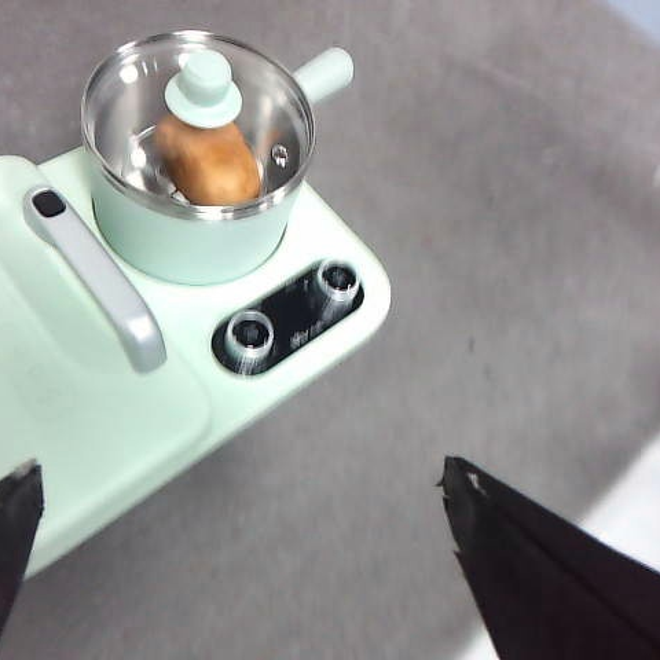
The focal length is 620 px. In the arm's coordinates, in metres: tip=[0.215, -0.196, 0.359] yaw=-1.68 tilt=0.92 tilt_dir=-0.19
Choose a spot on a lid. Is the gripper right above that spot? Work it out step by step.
Lid: at (208, 79)
Where the gripper would land: (191, 647)
Gap right in the picture ≈ -0.010 m (measured parallel to the ground, though from here the point appears right of the landing spot)
Gap up in the picture ≈ 0.291 m
Picture right, in the arm's axes = (cos(yaw), sin(yaw)) = (cos(-1.68), sin(-1.68)) = (-0.109, -0.994)
Picture up, in the arm's axes = (-sin(yaw), cos(yaw)) = (0.994, -0.109)
Move = gap right · picture right + gap up · picture up = -0.010 · (-0.109, -0.994) + 0.291 · (0.994, -0.109) = (0.290, -0.022) m
Goal = tip + move = (0.215, -0.196) + (0.290, -0.022) = (0.505, -0.218) m
Length of the move = √(0.290² + (-0.022)²) = 0.291 m
Lined up (within 0.02 m)? 0.291 ≥ 0.02, so no
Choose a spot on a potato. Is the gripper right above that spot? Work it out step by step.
Potato: at (211, 161)
Where the gripper would land: (191, 647)
Gap right in the picture ≈ -0.005 m (measured parallel to the ground, though from here the point appears right of the landing spot)
Gap up in the picture ≈ 0.273 m
Picture right, in the arm's axes = (cos(yaw), sin(yaw)) = (cos(-1.68), sin(-1.68)) = (-0.109, -0.994)
Picture up, in the arm's axes = (-sin(yaw), cos(yaw)) = (0.994, -0.109)
Move = gap right · picture right + gap up · picture up = -0.005 · (-0.109, -0.994) + 0.273 · (0.994, -0.109) = (0.272, -0.025) m
Goal = tip + move = (0.215, -0.196) + (0.272, -0.025) = (0.487, -0.221) m
Length of the move = √(0.272² + (-0.025)²) = 0.273 m
Lined up (within 0.02 m)? 0.273 ≥ 0.02, so no
